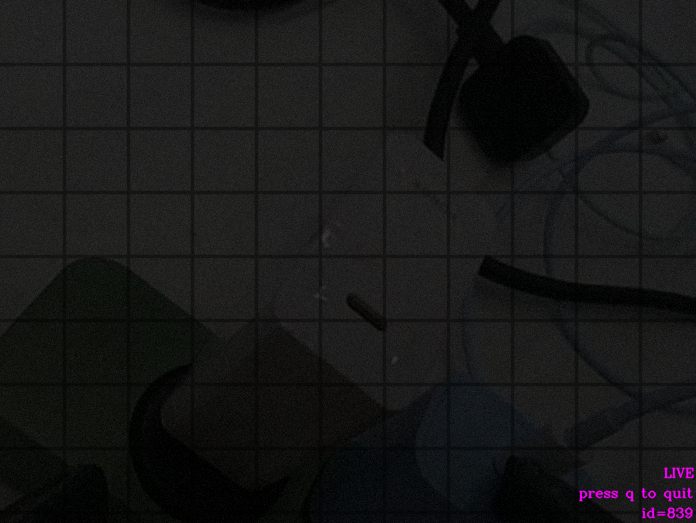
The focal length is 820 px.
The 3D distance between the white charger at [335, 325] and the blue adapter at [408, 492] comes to 3.8 centimetres.
